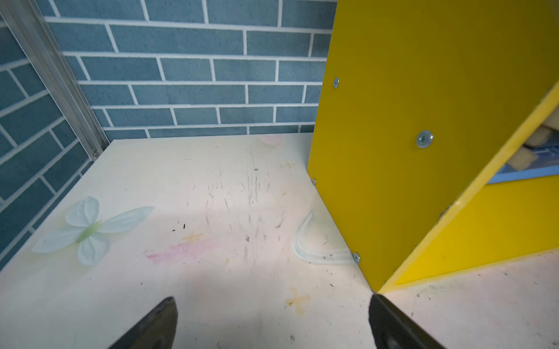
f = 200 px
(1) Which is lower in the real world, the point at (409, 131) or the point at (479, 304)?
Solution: the point at (479, 304)
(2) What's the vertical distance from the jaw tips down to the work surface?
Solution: 99 millimetres
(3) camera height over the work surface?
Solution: 199 millimetres
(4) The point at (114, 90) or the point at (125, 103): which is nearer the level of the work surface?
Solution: the point at (125, 103)
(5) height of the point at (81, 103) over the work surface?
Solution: 64 millimetres
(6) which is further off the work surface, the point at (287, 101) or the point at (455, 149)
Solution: the point at (455, 149)
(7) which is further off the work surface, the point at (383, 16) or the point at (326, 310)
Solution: the point at (383, 16)
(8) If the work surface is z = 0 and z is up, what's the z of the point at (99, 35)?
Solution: 159 millimetres
